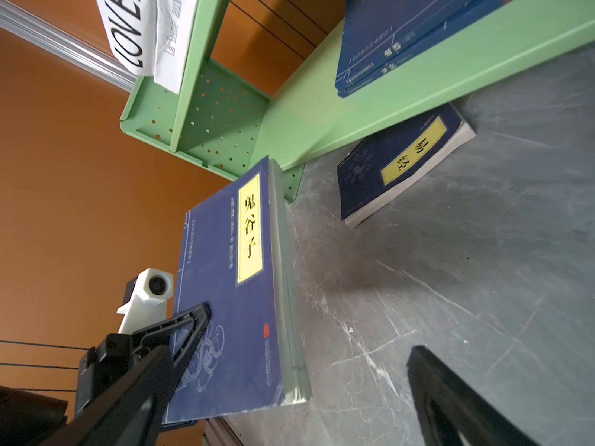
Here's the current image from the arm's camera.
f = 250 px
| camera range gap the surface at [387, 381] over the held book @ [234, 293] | 3 in. |
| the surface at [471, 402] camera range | 3 in. |
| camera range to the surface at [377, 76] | 9 in. |
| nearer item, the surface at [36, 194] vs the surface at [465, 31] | The surface at [465, 31]. |
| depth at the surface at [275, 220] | 8 in. |
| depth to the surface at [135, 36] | 7 in. |
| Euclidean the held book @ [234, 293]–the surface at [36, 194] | 25 in. |
